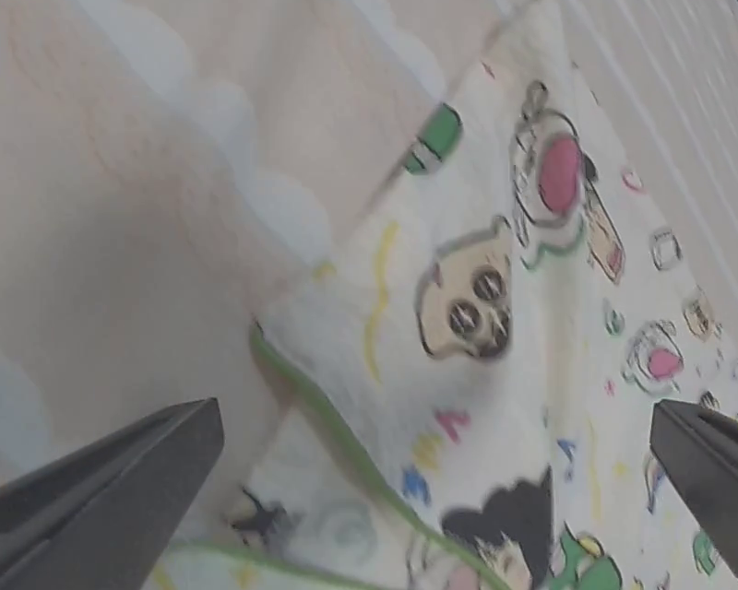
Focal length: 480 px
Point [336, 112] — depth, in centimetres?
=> Approximately 12.9 cm
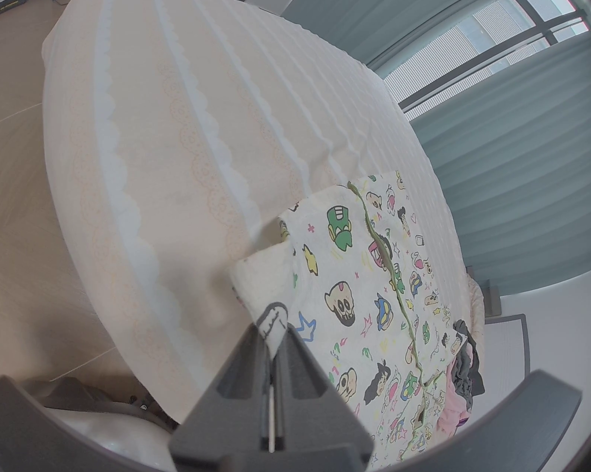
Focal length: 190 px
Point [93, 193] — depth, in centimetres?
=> Approximately 7.5 cm
